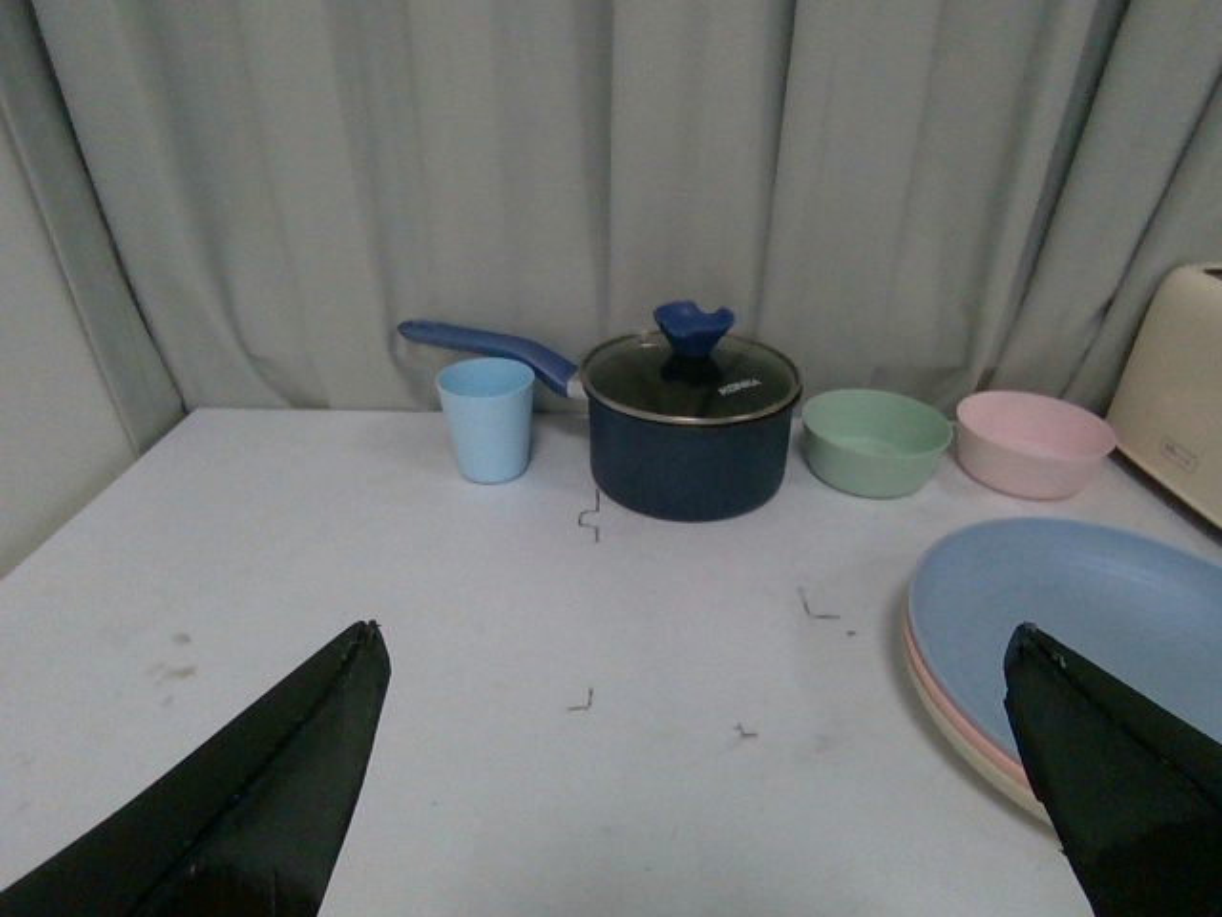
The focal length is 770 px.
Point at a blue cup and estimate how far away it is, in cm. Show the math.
Pixel: (485, 392)
Endpoints: (484, 358), (484, 482)
Apparent size = 482 - 358 = 124 px
Actual size ≈ 10.3 cm
Depth = focal length * actual size / apparent size = 770 * 10.3 / 124 = 64.0 cm
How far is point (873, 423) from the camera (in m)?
0.671
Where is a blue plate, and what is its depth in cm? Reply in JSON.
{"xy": [1127, 600], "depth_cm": 47.2}
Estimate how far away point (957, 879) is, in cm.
33.8
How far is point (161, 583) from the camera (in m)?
0.517
